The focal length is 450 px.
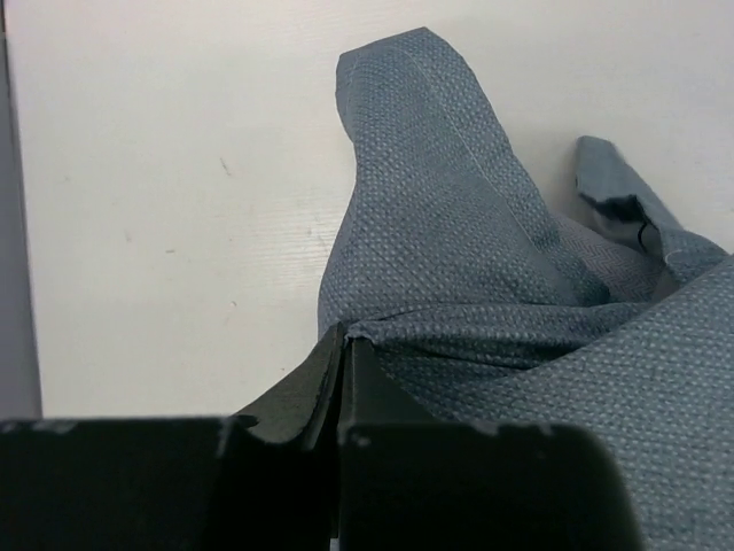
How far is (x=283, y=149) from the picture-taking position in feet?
1.23

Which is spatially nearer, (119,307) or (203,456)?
(203,456)

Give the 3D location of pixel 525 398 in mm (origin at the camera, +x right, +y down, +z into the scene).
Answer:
(49, 37, 144)

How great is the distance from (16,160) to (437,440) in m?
0.53

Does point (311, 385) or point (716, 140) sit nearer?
point (311, 385)

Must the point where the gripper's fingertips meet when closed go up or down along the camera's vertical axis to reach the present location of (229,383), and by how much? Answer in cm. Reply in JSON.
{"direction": "down", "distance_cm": 7.1}

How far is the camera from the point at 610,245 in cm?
29.8

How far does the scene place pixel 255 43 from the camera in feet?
1.23

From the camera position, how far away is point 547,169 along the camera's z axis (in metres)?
0.35

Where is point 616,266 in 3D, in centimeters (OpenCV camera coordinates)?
(15.2, -1.0, 27.9)

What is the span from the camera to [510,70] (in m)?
0.35

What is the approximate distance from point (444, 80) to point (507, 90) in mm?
122

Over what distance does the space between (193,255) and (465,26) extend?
0.29 m

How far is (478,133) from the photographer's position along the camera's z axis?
24.8 cm

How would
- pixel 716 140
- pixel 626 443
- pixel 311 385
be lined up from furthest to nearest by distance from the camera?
pixel 716 140 → pixel 626 443 → pixel 311 385

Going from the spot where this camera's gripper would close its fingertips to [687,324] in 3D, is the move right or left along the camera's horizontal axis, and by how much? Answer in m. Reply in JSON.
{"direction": "right", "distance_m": 0.115}

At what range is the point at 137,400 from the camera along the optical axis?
1.336ft

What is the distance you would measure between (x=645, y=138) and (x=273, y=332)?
0.33m

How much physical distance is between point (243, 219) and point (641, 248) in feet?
0.98

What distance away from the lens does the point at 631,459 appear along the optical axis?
141 millimetres

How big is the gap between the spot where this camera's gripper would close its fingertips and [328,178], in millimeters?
247

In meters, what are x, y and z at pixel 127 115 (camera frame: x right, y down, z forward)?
(-0.213, -0.147, 0.394)

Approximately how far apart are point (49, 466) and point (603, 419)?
0.494ft

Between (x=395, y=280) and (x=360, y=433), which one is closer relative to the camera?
(x=360, y=433)

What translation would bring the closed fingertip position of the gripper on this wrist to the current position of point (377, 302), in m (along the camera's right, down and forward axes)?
(0.008, -0.010, 0.017)

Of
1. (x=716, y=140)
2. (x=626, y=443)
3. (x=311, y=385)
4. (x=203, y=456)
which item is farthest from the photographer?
(x=716, y=140)

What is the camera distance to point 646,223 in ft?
0.98
